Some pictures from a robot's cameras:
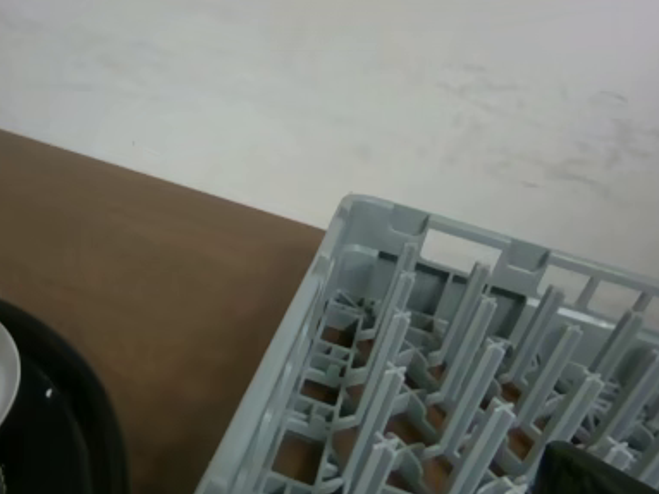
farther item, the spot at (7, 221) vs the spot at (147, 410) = spot at (7, 221)
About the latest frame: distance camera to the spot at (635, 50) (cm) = 53
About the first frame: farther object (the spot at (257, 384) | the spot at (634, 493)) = spot at (257, 384)
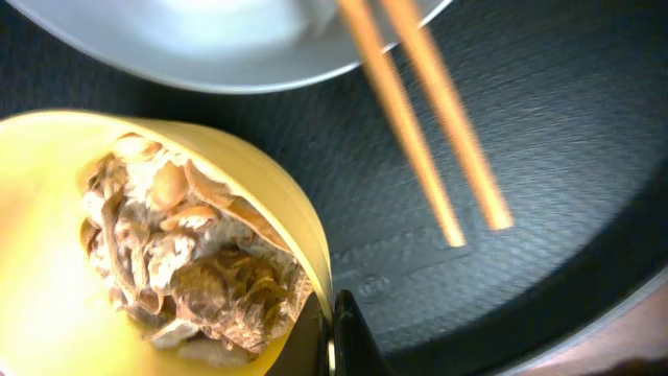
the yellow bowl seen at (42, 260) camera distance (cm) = 12
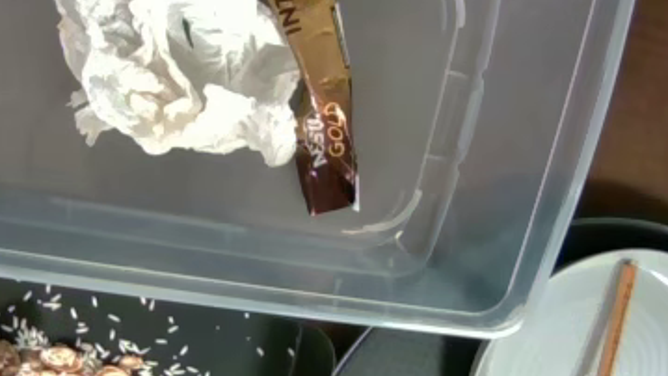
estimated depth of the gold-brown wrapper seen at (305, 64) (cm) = 29
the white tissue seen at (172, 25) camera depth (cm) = 28
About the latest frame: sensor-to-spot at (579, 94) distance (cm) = 26
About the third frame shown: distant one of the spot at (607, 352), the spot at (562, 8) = spot at (607, 352)
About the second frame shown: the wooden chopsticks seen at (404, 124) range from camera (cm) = 13
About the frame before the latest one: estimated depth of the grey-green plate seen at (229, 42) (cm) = 12
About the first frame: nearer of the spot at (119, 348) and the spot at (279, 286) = spot at (119, 348)
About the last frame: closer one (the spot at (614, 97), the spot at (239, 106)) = spot at (239, 106)
